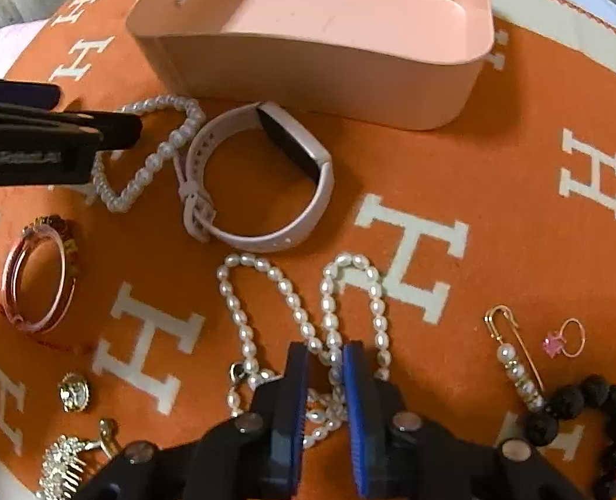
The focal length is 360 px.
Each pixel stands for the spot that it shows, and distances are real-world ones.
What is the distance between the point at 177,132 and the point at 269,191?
0.050 metres

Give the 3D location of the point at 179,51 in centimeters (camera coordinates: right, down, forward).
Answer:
(-6.0, -9.0, 13.8)

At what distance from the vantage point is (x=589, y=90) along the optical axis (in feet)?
0.518

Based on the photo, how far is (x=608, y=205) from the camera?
0.136m

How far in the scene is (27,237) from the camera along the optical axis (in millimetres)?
158

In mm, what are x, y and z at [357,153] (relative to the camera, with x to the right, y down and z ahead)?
(22, -43, 155)

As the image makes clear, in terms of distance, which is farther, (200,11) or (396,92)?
(200,11)

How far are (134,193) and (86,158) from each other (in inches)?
1.82

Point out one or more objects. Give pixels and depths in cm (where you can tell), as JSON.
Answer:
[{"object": "black bead bracelet", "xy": [592, 418]}, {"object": "pearl safety pin", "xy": [516, 359], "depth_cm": 12.0}, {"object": "pink bangle", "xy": [36, 277]}, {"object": "pink tray", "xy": [323, 27], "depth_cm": 18.1}, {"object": "pink watch", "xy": [258, 173], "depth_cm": 15.6}, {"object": "long pearl necklace", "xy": [330, 322]}]

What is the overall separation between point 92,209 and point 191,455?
0.465 feet

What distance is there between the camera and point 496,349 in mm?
125

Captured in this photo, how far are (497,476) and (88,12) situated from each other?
40.0 cm

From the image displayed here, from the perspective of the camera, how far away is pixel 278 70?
0.140 meters

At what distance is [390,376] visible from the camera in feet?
0.417

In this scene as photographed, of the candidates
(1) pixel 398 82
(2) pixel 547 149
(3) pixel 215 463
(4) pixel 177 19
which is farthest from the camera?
(4) pixel 177 19

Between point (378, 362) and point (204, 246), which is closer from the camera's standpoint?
point (378, 362)

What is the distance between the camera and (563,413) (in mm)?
104

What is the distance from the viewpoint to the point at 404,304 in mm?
134
